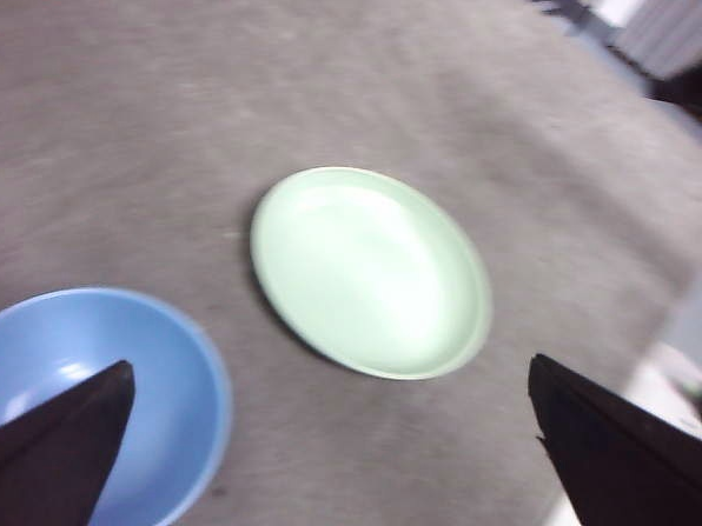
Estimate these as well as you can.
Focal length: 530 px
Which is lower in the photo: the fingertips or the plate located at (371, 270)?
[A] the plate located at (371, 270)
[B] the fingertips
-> [B] the fingertips
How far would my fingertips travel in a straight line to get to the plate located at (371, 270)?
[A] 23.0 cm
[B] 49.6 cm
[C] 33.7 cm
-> [C] 33.7 cm
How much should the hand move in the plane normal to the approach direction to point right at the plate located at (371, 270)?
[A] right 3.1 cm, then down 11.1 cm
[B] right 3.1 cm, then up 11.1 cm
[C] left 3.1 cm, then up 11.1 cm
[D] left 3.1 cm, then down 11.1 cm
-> [A] right 3.1 cm, then down 11.1 cm
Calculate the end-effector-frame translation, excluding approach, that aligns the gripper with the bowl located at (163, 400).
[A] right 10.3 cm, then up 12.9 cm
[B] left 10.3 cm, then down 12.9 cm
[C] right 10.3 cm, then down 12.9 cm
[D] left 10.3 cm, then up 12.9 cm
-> [B] left 10.3 cm, then down 12.9 cm
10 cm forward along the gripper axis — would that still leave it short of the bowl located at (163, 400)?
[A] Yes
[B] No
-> [A] Yes
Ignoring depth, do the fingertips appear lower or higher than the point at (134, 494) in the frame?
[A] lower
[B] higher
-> [B] higher
